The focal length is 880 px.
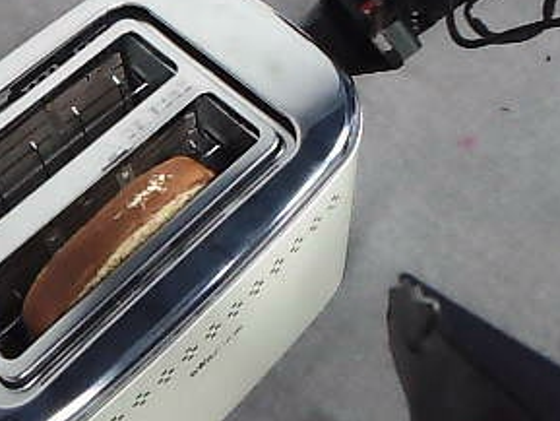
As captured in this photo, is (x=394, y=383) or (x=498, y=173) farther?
(x=498, y=173)

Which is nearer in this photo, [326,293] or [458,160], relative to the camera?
[326,293]

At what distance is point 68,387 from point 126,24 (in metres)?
0.174

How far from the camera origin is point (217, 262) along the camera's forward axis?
0.352m

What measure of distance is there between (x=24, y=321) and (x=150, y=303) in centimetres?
5.3

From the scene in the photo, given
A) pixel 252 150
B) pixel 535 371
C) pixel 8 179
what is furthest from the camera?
pixel 8 179

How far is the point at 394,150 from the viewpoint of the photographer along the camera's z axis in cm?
58.7

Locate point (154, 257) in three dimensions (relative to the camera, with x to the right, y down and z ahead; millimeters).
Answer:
(-50, 19, 350)

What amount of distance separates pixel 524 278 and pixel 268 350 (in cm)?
17.1

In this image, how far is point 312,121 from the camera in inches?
15.05

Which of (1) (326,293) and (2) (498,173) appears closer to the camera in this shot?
(1) (326,293)

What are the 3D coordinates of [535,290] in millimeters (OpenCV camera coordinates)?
(148, 45, 540)

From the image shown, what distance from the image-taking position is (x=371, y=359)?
522 mm

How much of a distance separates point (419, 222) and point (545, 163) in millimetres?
91

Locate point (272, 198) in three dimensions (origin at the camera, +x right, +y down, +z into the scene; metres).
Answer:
(-0.003, -0.005, 0.366)

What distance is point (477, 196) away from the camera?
0.570 metres

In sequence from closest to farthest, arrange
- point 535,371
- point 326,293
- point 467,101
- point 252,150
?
point 535,371, point 252,150, point 326,293, point 467,101

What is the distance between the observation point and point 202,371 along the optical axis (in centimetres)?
40.1

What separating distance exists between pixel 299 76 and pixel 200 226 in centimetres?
8.6

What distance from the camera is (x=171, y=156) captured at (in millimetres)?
398

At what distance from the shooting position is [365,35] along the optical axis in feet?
1.720

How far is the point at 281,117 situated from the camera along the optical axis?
38.4 centimetres

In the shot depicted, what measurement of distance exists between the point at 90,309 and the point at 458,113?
1.111ft
